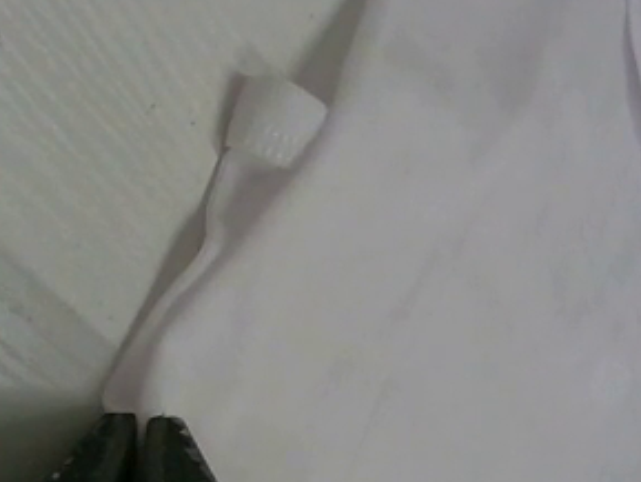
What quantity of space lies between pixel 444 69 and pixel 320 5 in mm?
60

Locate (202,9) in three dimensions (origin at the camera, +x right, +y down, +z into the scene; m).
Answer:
(-0.022, -0.041, 0.160)

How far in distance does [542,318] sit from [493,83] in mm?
97

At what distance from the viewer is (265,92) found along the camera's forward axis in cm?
17.6

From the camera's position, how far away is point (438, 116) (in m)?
0.24

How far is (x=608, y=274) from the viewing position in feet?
1.28

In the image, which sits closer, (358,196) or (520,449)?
(358,196)

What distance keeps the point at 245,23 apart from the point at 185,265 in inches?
1.89

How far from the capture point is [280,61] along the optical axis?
0.592ft

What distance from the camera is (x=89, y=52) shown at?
0.14 meters

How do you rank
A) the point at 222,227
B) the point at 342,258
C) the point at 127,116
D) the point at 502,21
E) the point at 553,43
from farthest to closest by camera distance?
1. the point at 553,43
2. the point at 502,21
3. the point at 342,258
4. the point at 222,227
5. the point at 127,116

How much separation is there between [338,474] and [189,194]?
89 millimetres

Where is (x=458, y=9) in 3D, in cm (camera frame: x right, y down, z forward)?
(3.5, -6.0, 24.6)

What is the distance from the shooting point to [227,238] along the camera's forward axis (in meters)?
0.17

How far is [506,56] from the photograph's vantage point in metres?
0.28

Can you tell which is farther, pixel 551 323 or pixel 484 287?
pixel 551 323

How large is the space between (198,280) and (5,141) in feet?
0.17

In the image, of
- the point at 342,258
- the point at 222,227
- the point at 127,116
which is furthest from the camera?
the point at 342,258

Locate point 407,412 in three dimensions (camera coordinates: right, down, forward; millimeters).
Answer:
(23, 47, 242)

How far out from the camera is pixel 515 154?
29.0cm

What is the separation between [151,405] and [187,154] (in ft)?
0.15

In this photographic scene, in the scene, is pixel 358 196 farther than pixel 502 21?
No

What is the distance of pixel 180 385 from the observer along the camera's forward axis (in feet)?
0.53
